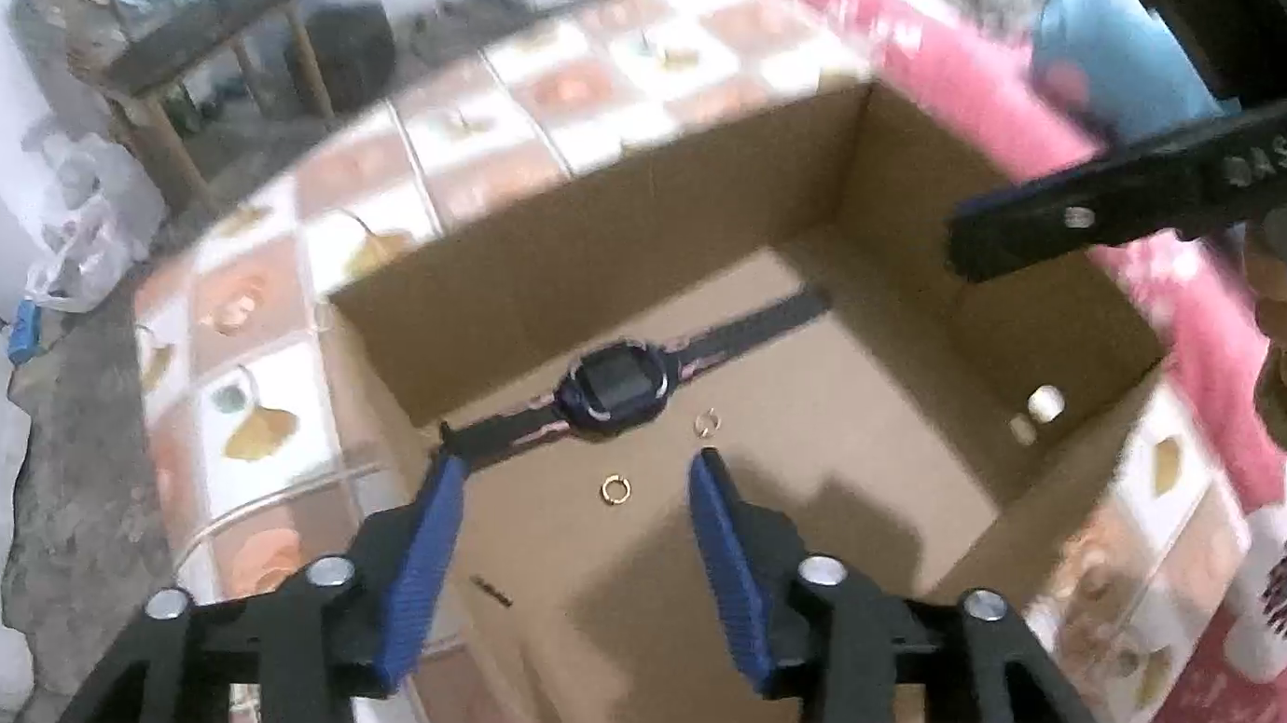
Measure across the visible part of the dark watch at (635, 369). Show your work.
Physical size ~ 4.2 cm
Endpoints: (623, 340), (655, 417)
Size in the image = sqrt((655 - 623)**2 + (417 - 340)**2) = 83 px
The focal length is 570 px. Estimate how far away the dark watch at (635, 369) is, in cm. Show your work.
Depth = focal length * physical size / size in the image = 570 * 4.2 / 83 = 28.8 cm
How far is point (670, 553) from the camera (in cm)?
24.1
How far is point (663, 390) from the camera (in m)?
0.27
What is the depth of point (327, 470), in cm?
27.2
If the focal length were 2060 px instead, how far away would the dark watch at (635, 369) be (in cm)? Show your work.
Depth = focal length * physical size / size in the image = 2060 * 4.2 / 83 = 104.2 cm
